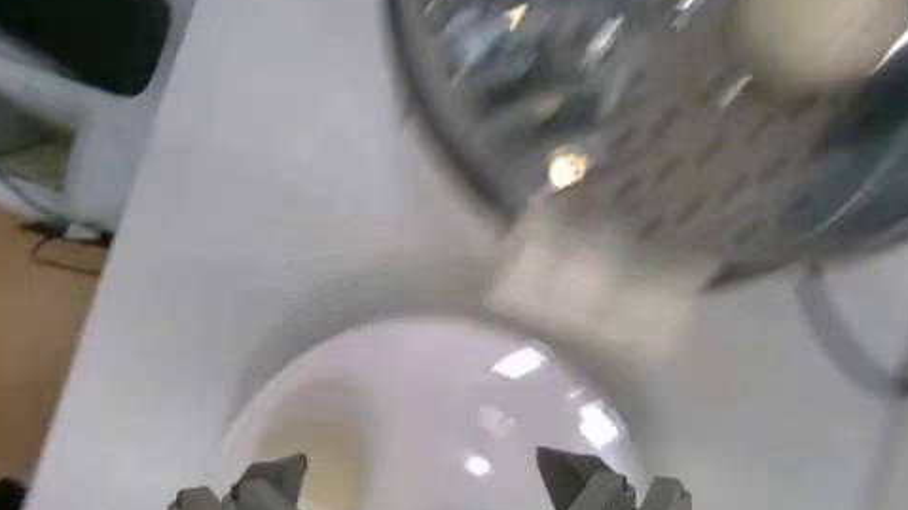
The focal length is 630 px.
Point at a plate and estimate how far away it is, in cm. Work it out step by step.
Location: (461, 382)
Opposite edges: (233, 420), (616, 415)
Span in the image = sqrt((616 - 233)^2 + (420 - 415)^2) = 383 px
True span ≈ 27.3 cm
Distance = focal length * true span / span in the image = 630 * 27.3 / 383 = 44.9 cm
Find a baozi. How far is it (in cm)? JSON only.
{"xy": [823, 21], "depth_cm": 28.8}
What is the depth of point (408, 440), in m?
0.452
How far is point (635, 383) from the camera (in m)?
0.467
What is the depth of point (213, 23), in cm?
45.6
